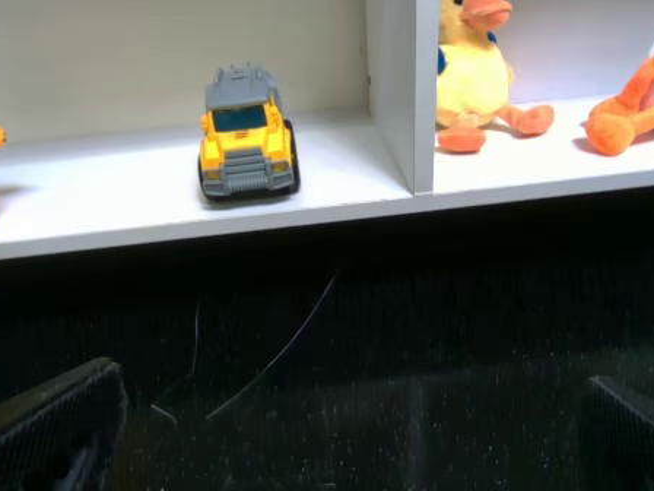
closest to cam between the point at x=12, y=154 and the white shelf at pixel x=132, y=193? -> Of the white shelf at pixel x=132, y=193 and the point at x=12, y=154, the one nearer the lens is the white shelf at pixel x=132, y=193.
is the point at x=635, y=446 nearer to camera compared to the point at x=416, y=392
Answer yes or no. -> yes
What depth would a depth sensor at the camera report for the point at x=645, y=135? -> From the viewpoint of this photo, the point at x=645, y=135 is 13.2 inches away.
